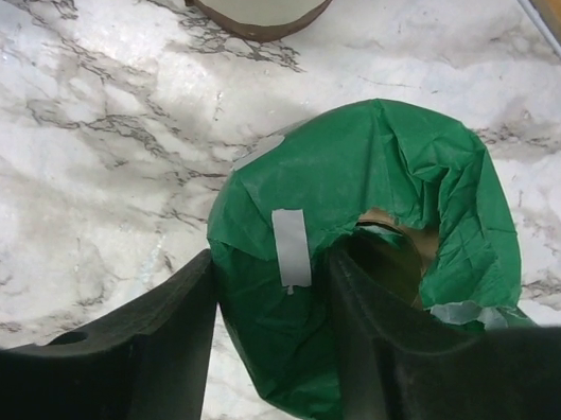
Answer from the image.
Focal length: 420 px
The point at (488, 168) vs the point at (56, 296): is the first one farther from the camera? no
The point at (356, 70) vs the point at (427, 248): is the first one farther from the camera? yes
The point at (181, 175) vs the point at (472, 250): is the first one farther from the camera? yes
